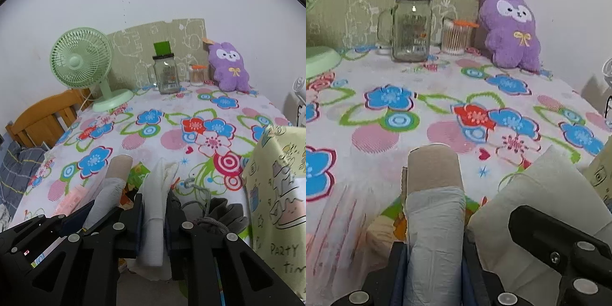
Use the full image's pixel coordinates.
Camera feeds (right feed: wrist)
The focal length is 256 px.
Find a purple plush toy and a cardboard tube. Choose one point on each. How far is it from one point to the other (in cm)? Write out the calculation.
Purple plush toy: at (512, 26), depth: about 44.5 cm
Cardboard tube: at (434, 179), depth: about 13.0 cm
Offset in the image plane: about 37.1 cm
Depth offset = 44.5 - 13.0 = 31.5 cm
Total distance = sqrt(offset in the image plane^2 + depth offset^2) = sqrt(37.1^2 + 31.5^2) = 48.7 cm
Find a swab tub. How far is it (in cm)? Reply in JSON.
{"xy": [453, 37], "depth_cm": 48.6}
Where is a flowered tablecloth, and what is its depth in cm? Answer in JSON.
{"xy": [385, 126], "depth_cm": 29.3}
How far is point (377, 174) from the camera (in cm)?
23.6
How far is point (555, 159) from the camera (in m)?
0.112
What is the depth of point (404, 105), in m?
0.328
